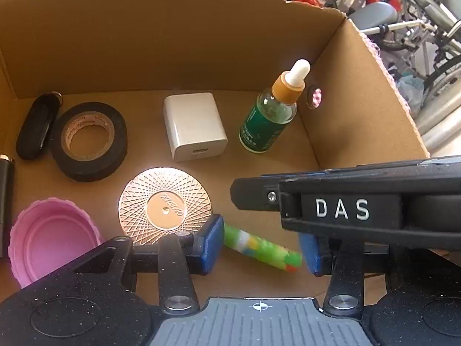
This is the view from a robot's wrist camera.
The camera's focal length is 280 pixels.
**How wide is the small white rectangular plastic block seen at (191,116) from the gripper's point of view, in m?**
0.046 m.

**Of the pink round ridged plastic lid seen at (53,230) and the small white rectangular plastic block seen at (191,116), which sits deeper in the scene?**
The small white rectangular plastic block.

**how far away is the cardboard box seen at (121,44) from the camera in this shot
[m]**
0.198 m.

